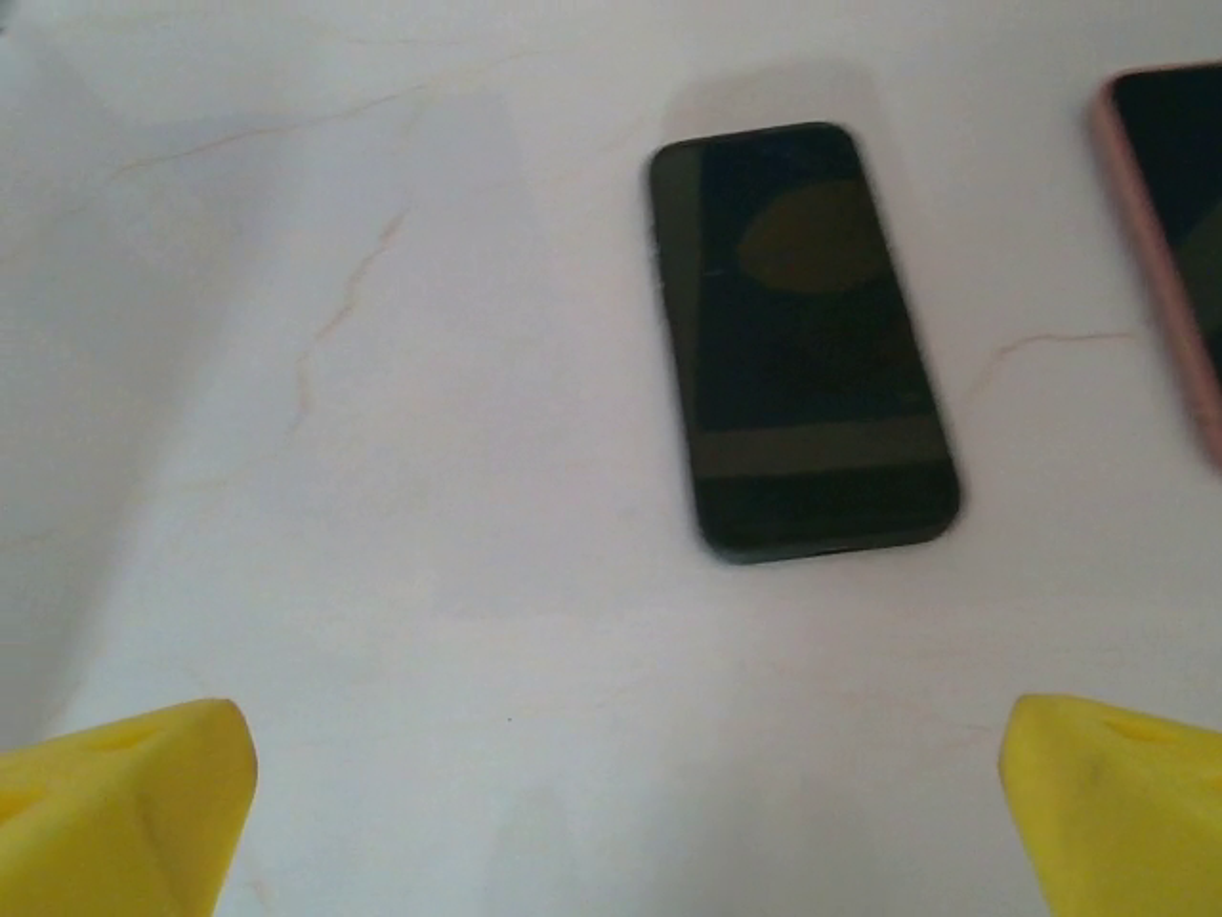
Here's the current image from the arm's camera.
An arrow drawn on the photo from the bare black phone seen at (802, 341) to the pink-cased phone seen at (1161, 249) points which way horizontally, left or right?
Right
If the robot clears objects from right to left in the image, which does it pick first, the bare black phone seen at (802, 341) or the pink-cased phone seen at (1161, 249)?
The pink-cased phone
